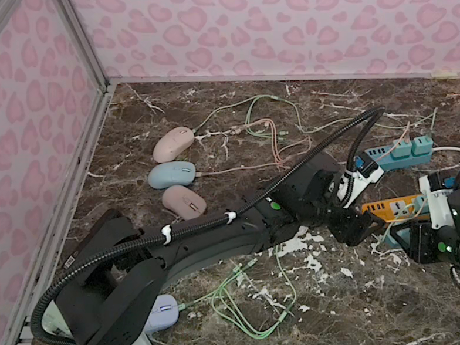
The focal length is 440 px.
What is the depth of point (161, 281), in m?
0.451
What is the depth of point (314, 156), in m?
0.601
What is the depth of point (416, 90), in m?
1.213
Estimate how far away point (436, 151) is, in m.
1.072
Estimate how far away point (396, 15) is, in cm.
112.5
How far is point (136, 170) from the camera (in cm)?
105.7
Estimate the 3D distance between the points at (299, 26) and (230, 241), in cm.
72.2
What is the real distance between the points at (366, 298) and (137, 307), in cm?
53.6
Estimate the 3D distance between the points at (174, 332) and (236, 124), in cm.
50.1
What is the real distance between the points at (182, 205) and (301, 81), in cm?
48.3
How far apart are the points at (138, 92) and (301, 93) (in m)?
0.453
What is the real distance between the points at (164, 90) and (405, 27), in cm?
67.7
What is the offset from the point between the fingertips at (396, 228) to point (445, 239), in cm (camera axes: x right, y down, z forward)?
4.8, -1.3, -12.0
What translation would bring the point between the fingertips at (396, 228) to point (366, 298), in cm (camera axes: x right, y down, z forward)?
-4.9, 14.8, 4.1
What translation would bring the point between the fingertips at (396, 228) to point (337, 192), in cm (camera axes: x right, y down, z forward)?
-12.0, -8.1, -8.4
